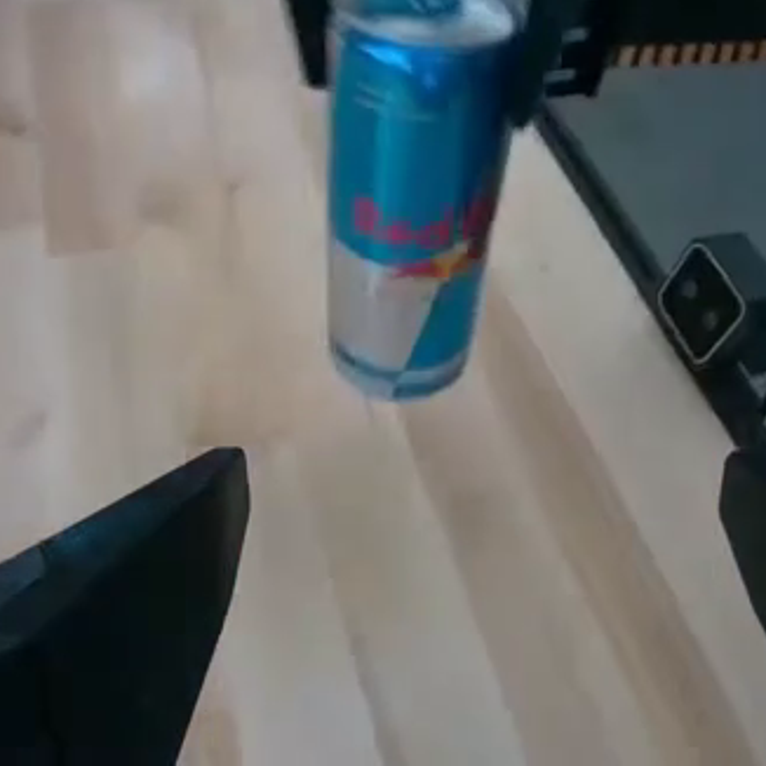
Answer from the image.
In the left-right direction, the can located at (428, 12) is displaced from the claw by 8 mm to the left.
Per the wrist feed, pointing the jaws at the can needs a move up.
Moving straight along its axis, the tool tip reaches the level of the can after 111 mm.
